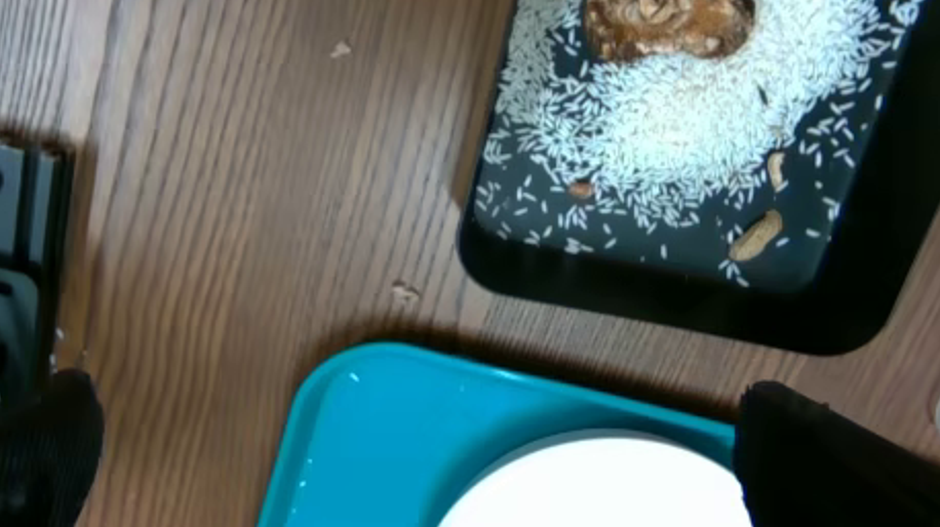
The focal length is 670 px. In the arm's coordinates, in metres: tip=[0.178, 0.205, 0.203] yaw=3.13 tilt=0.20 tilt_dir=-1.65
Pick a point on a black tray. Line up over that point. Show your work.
Black tray: at (817, 312)
Spot straight below the gripper: (412, 124)
Gap right in the picture ≈ 0.188 m
Gap up in the picture ≈ -0.083 m
Picture right, in the arm's axes = (cos(yaw), sin(yaw)) = (cos(3.13), sin(3.13)) = (-1.000, 0.012)
Picture up, in the arm's axes = (-sin(yaw), cos(yaw)) = (-0.012, -1.000)
Move = gap right × picture right + gap up × picture up = 0.188 × (-1.000, 0.012) + (-0.083) × (-0.012, -1.000) = (-0.187, 0.085) m
Goal = tip + move = (0.178, 0.205) + (-0.187, 0.085) = (-0.009, 0.290) m
Length of the move = √((-0.187)² + 0.085²) = 0.205 m
Lined up already (within 0.02 m)? 0.205 ≥ 0.02, so no
